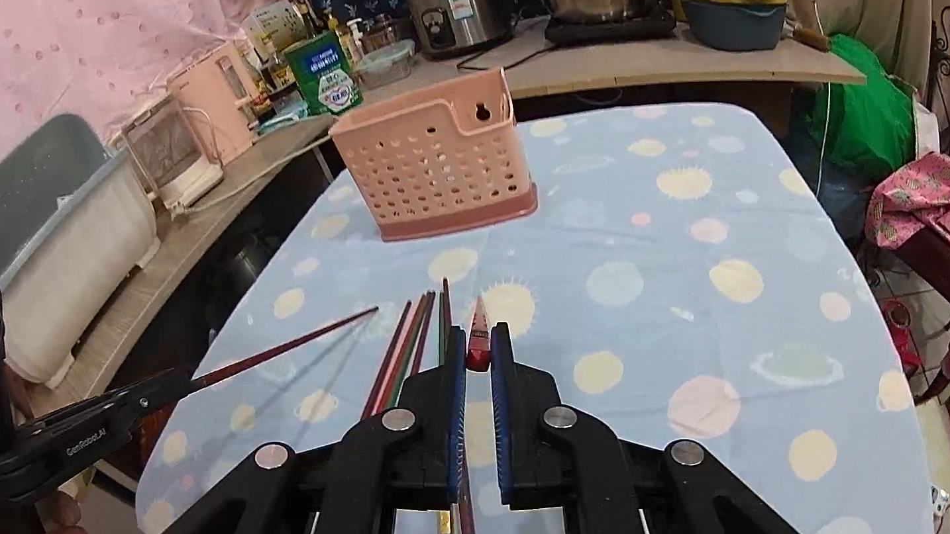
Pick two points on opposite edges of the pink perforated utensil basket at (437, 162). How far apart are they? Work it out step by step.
True span ≈ 16.1 cm
Opposite edges: (413, 91), (452, 232)
Span in pixels = √((452 − 413)² + (232 − 91)²) = 146 px
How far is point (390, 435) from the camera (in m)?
0.070
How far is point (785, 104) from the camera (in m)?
0.619
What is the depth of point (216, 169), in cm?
67.5
